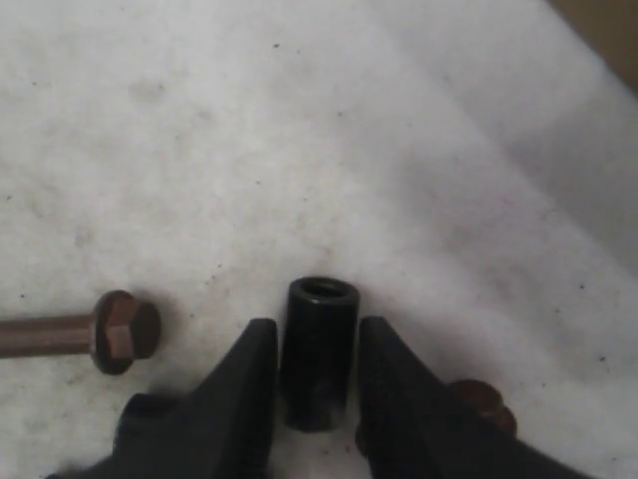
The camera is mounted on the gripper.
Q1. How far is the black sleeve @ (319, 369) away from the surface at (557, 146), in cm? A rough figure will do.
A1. ~8 cm.

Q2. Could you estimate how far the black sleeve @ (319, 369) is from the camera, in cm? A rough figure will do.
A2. ~11 cm.

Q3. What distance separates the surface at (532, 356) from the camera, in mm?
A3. ~134 mm.

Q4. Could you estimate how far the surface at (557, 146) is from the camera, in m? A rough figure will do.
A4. ~0.12 m.

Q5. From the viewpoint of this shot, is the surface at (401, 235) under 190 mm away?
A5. Yes.

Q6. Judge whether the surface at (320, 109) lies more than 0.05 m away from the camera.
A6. Yes.

